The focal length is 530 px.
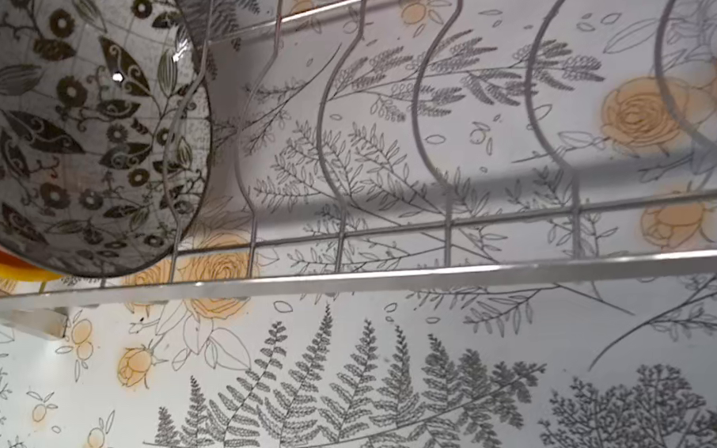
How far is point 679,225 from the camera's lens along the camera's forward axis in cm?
19.4

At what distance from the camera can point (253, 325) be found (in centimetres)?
22.0

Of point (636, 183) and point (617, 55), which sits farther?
point (617, 55)

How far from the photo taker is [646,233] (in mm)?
196

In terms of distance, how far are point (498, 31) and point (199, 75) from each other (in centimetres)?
12.4

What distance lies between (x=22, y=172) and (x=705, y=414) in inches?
9.55

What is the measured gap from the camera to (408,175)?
0.229 metres

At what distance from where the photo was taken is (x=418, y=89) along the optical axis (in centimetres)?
24.2

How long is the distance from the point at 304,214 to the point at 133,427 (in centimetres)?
11.7

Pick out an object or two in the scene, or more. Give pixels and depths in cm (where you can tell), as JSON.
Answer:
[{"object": "dark floral bowl", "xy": [37, 79], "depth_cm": 20.0}, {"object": "rack", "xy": [431, 269]}]

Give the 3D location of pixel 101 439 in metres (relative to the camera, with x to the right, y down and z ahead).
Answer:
(-0.117, 0.091, 0.218)

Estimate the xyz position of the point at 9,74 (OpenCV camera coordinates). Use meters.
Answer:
(-0.128, -0.050, 0.191)

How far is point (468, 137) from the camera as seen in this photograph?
22.8 centimetres

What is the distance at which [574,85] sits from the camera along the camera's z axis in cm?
22.5

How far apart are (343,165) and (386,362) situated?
0.084 meters

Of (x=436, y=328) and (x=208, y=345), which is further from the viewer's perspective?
(x=208, y=345)

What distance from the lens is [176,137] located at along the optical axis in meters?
0.217

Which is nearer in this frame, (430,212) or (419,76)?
(430,212)
